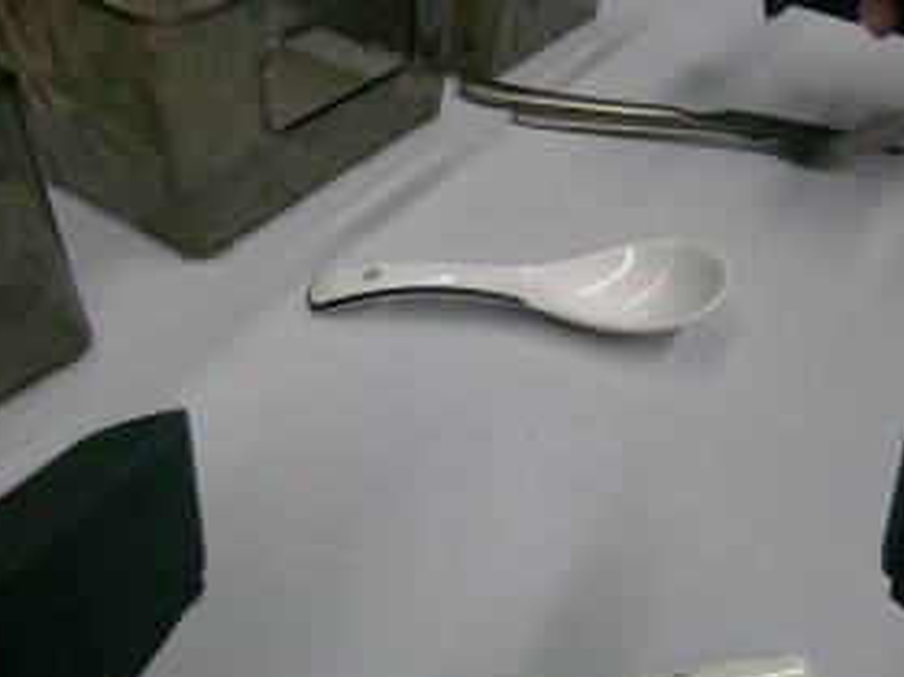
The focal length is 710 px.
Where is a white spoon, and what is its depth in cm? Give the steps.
Pixel: (633, 289)
Endpoints: (312, 286), (727, 286)
Apparent span = 727 - 312 = 415 px
Actual span ≈ 13.4 cm
Depth = focal length * actual span / apparent span = 710 * 13.4 / 415 = 22.9 cm
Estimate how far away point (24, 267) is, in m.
0.170
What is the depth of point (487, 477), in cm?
19.1
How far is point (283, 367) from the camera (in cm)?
20.7
